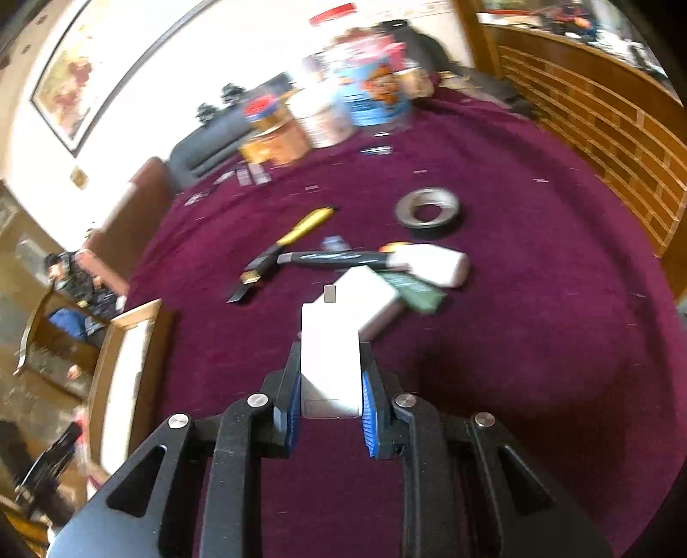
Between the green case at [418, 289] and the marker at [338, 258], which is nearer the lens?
The green case
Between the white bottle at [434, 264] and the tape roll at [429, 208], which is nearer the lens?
The white bottle
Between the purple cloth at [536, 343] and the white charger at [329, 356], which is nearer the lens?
The white charger
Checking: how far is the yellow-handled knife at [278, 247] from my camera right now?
30.3 centimeters
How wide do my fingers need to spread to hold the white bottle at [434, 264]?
2.9 centimeters
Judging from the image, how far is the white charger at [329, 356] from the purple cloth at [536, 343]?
14.6 centimeters
